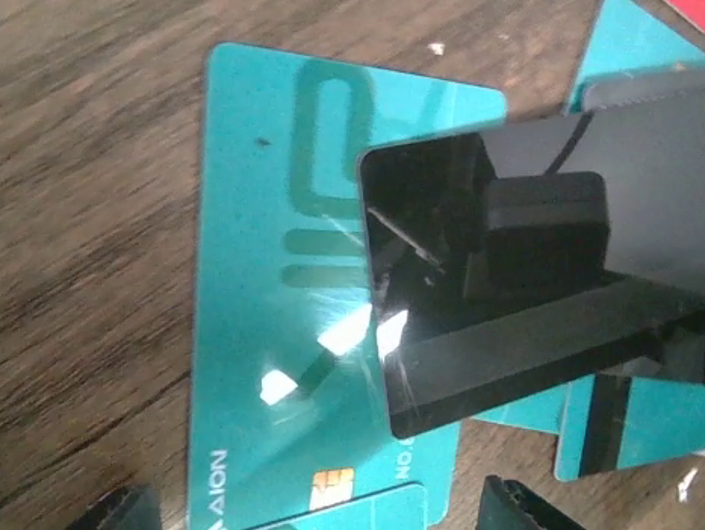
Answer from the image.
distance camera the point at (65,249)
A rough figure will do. about 8 centimetres
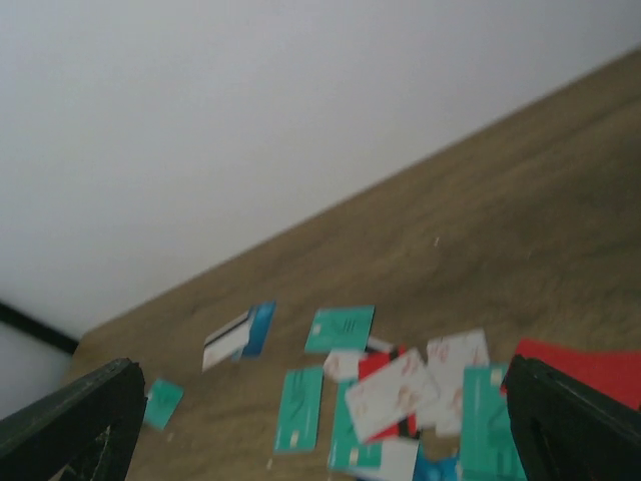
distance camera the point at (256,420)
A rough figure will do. about 45 centimetres
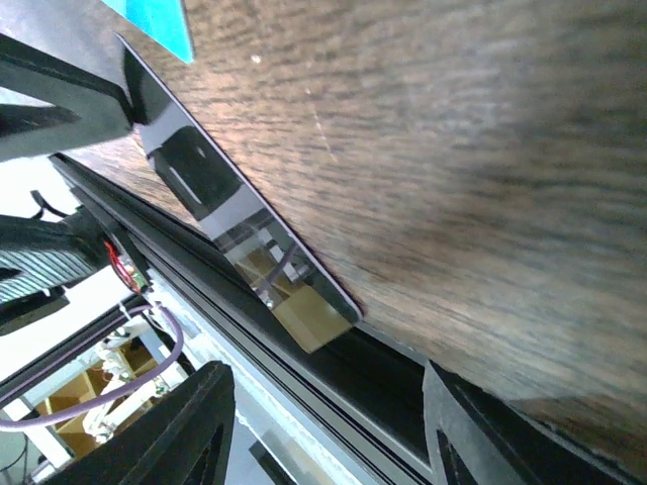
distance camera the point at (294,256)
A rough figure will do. about 9 centimetres
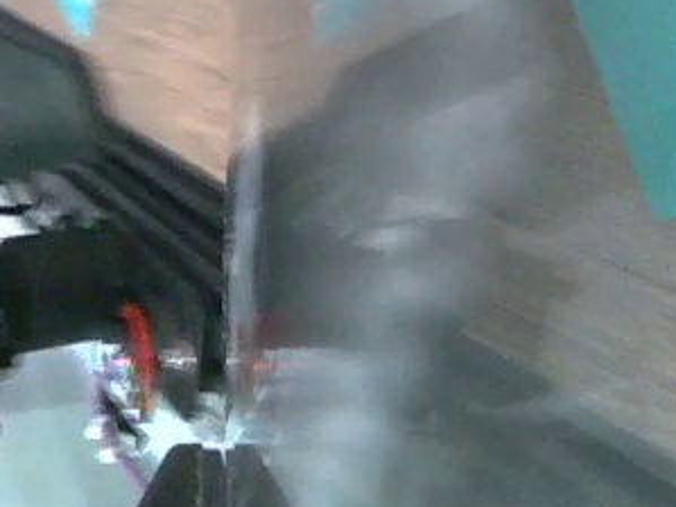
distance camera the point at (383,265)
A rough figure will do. about 31 centimetres
